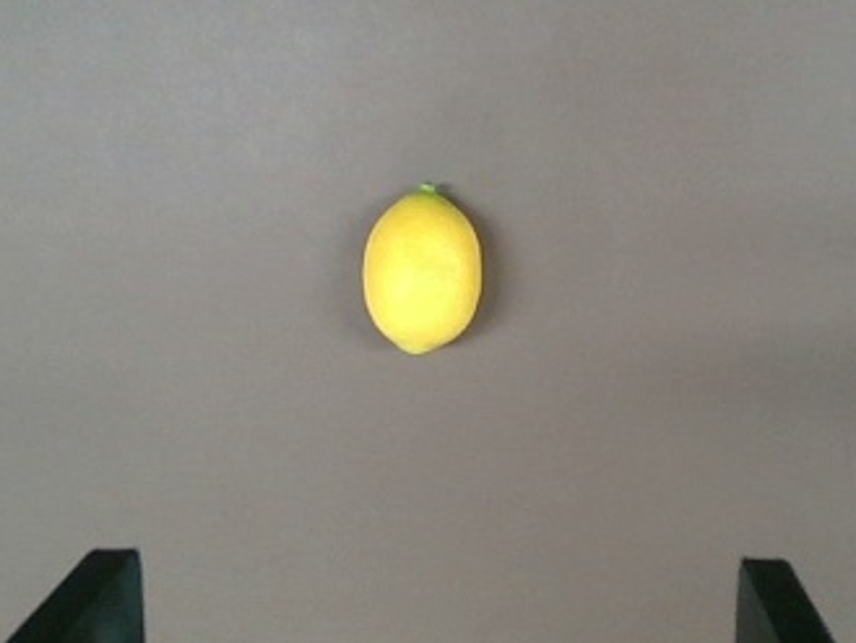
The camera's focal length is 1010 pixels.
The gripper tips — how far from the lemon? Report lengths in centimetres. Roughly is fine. 38 cm
